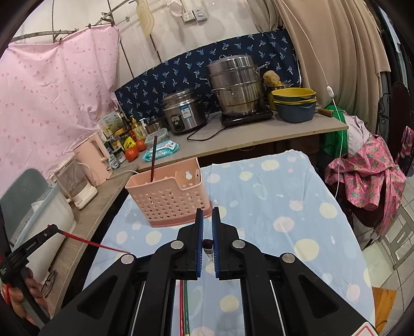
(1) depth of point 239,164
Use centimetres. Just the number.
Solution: 55.8
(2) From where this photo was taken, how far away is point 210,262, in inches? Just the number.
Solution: 11.5
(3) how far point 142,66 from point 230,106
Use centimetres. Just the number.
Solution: 89.3
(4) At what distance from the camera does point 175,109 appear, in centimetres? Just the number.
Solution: 86.8
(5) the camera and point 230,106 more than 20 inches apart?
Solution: Yes.
